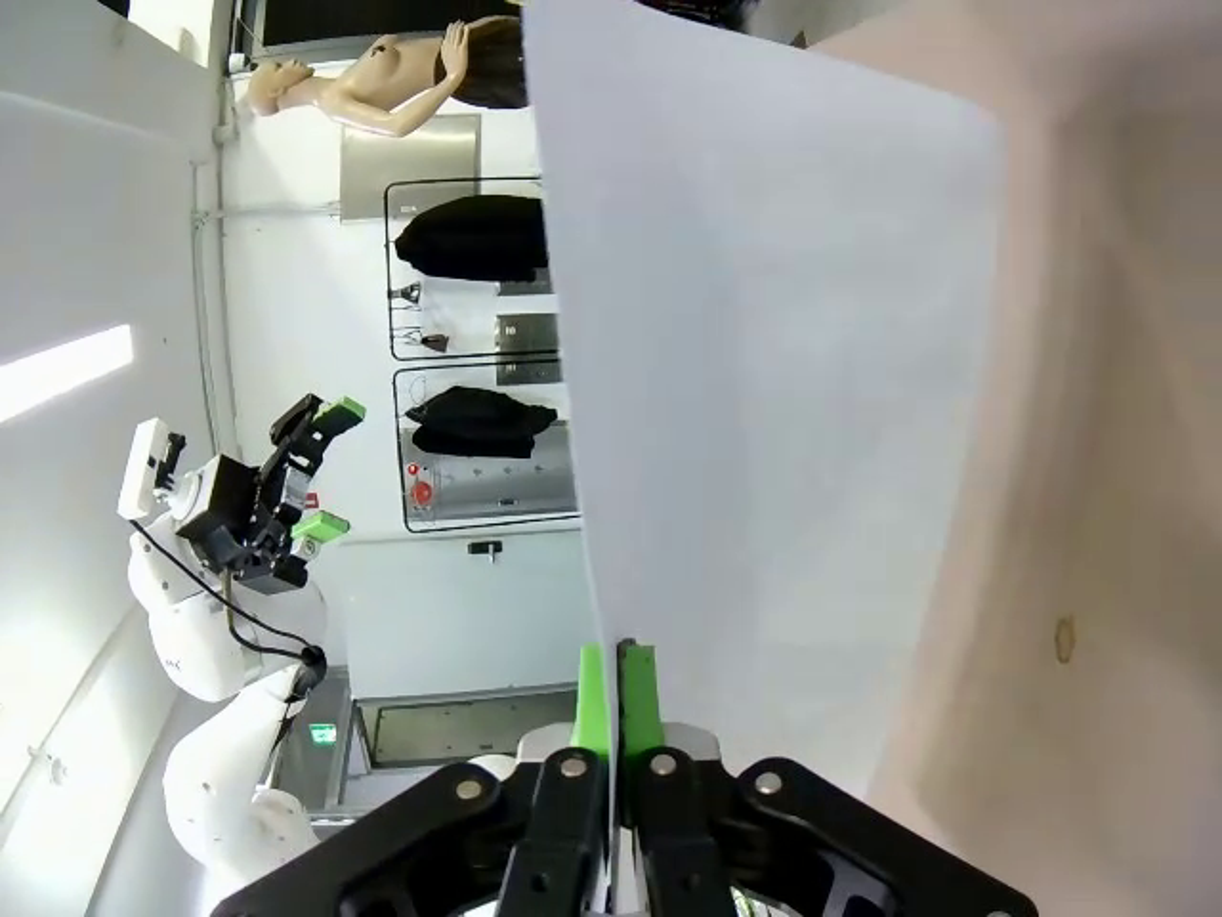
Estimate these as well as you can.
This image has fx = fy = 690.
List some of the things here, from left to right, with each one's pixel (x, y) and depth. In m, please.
1. green exit sign: [321, 734], 4.299 m
2. mannequin: [396, 86], 1.601 m
3. black clothing rack: [407, 335], 3.820 m
4. black clothing rack: [411, 388], 3.935 m
5. black jacket: [482, 237], 3.444 m

